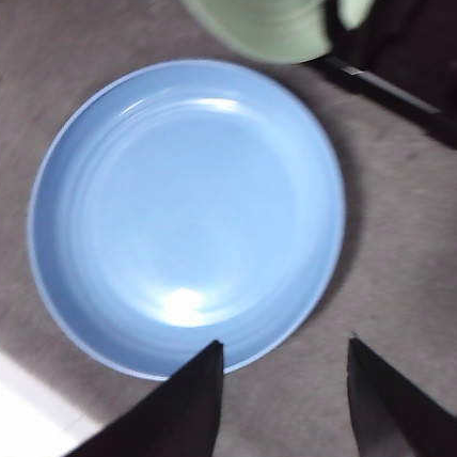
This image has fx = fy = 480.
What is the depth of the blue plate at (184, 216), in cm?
30.4
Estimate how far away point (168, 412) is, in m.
0.086
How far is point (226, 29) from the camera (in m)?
0.248
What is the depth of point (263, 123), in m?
0.318
